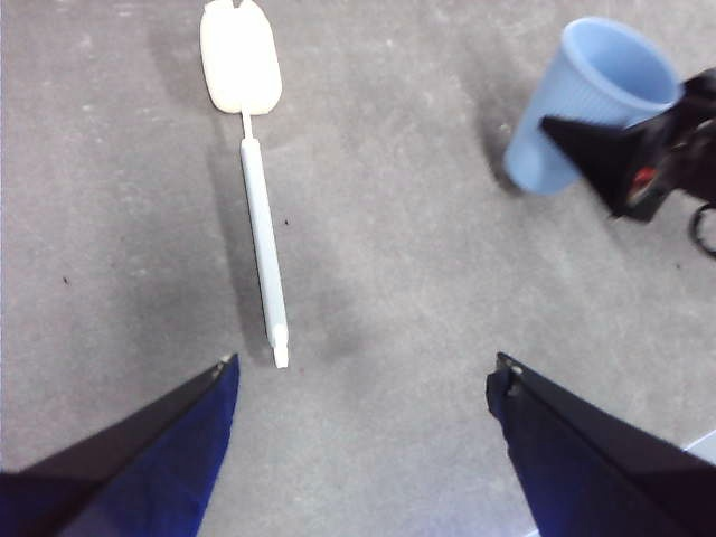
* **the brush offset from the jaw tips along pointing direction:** 0.211 m.
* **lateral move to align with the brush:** Left: 0.071 m.
